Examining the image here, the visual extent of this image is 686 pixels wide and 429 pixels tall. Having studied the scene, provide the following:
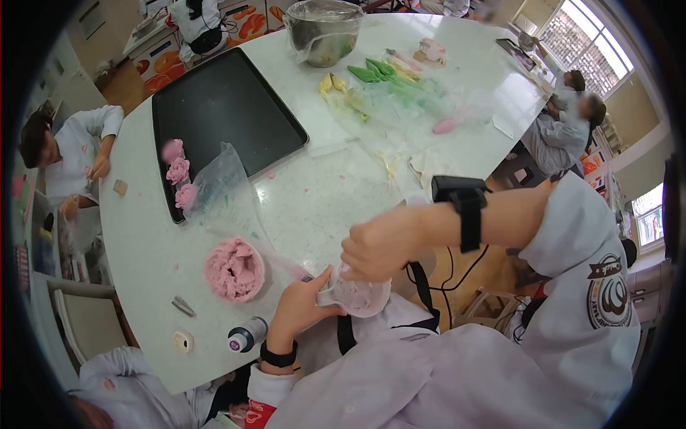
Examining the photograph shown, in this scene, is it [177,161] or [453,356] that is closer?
[453,356]

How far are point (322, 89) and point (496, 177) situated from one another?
1830mm

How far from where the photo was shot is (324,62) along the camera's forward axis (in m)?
0.60

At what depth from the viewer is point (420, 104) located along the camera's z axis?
0.59 metres

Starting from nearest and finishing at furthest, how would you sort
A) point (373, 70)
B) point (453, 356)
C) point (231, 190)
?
point (453, 356), point (231, 190), point (373, 70)

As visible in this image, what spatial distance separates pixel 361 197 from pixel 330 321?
295 millimetres

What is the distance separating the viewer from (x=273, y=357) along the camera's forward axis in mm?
266

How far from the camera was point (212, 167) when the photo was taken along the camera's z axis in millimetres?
373

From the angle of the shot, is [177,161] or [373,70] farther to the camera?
[373,70]

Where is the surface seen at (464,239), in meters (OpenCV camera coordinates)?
(0.120, 0.031, 0.198)

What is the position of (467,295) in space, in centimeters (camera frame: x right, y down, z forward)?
(86.5, 61.6, 130.3)

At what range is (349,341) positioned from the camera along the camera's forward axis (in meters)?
0.35

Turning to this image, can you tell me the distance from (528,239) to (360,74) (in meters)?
0.66

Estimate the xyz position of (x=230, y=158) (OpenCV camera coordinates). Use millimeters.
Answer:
(-247, -108, 415)

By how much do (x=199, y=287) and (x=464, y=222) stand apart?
0.51m

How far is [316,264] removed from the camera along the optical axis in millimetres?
440

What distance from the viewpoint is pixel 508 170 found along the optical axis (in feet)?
4.95

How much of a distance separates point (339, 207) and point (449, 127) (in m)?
0.42

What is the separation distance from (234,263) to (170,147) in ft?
1.27

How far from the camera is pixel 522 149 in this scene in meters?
1.33

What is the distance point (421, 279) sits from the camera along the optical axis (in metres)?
0.54

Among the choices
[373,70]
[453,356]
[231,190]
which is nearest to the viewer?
[453,356]

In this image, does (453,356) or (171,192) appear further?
(171,192)
